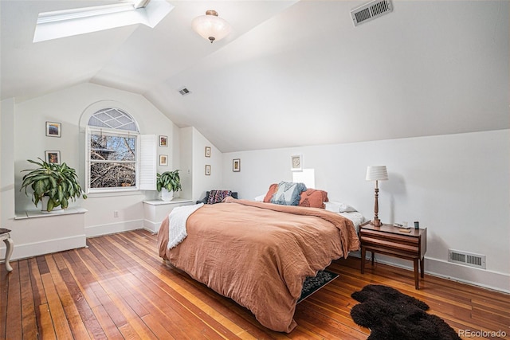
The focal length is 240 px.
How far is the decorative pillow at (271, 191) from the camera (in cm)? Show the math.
Opposite edges: (275, 183), (266, 202)
Real size ≈ 36.7 cm
Size in pixels = √((275 - 266)² + (202 - 183)²) = 21 px
Distance from the camera = focal length × real size / size in pixels = 240 × 36.7 / 21 = 419.4 cm
